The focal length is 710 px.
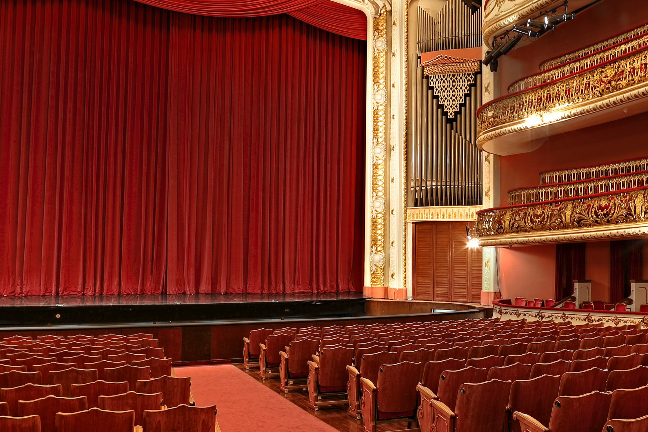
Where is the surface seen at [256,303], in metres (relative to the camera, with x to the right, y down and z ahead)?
(-1.15, 1.59, 12.90)

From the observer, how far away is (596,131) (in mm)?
14698

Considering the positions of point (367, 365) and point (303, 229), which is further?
point (303, 229)

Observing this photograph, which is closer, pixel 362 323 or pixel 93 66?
pixel 362 323

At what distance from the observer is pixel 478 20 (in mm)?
16094

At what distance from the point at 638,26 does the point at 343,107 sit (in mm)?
6913

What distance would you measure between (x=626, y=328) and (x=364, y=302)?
23.3 feet

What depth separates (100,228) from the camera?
50.6ft

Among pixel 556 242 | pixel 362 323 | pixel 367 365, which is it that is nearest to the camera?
pixel 367 365

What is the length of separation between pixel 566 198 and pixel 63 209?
32.9ft

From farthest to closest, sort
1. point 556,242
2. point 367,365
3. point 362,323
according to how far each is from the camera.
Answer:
point 556,242, point 362,323, point 367,365

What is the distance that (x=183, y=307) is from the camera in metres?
12.6

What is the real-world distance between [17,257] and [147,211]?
2655 millimetres

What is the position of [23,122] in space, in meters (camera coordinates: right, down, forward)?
(-5.91, -1.84, 14.84)

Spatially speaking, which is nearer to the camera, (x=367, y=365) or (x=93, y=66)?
(x=367, y=365)

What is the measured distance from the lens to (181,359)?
9.74 metres

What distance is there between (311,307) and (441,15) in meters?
7.43

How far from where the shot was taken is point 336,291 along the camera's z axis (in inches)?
659

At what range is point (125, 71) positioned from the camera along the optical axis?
15699 millimetres

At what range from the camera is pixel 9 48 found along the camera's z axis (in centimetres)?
1479

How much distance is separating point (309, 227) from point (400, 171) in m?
2.52

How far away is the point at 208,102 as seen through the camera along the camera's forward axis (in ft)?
53.5

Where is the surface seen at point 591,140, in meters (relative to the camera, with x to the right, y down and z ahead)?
(5.78, -1.61, 14.79)
